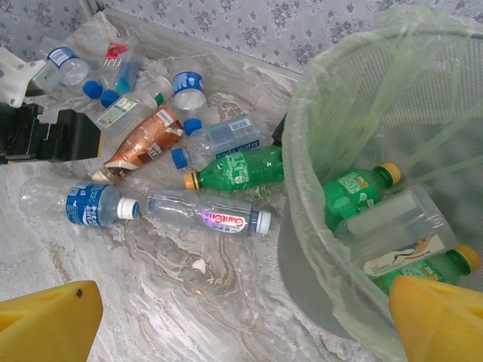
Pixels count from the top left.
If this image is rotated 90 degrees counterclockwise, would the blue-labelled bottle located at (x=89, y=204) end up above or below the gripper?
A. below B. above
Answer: A
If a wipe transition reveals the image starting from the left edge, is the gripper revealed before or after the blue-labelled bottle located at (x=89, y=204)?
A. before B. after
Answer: B
